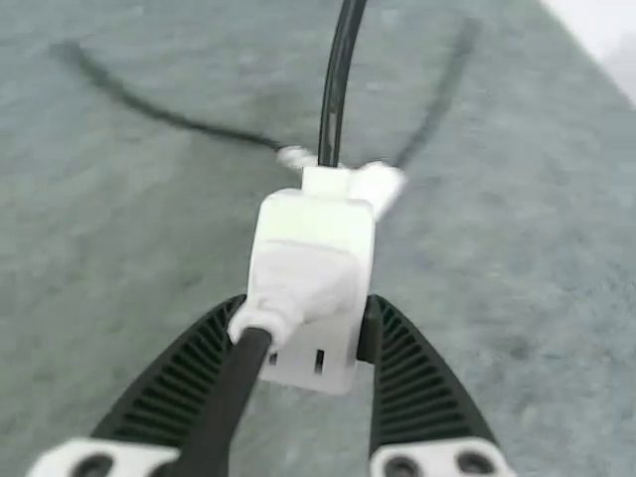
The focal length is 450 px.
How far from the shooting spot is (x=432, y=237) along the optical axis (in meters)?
0.251

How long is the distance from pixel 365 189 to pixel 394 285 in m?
0.057

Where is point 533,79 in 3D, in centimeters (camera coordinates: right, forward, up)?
(13.8, 30.3, 10.7)

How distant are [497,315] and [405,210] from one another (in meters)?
0.076

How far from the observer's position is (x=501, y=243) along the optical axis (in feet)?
0.853

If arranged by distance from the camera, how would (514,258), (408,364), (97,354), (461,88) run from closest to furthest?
(408,364)
(97,354)
(514,258)
(461,88)

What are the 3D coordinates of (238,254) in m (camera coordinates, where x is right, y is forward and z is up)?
(-0.045, 0.223, -0.008)

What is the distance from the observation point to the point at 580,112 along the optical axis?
30.5 cm

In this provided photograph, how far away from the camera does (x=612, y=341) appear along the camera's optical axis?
258 millimetres

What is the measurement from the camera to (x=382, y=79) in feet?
0.902

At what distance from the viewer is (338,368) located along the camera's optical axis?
124 mm

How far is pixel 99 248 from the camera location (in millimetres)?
209

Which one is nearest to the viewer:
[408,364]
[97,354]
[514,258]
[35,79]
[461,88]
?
[408,364]

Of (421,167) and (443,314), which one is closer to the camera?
(443,314)

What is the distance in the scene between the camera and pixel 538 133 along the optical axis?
290 mm

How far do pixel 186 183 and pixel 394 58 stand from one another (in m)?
0.152

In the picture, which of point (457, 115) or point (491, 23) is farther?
point (491, 23)

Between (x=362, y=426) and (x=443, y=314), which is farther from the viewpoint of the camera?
(x=443, y=314)

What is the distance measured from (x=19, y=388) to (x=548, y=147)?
31.3 cm

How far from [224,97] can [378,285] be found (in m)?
0.132

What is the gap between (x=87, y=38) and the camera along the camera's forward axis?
0.239 meters

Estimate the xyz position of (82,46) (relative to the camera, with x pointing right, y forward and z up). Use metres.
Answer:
(-0.129, 0.237, 0.102)

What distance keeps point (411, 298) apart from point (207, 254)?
4.25 inches
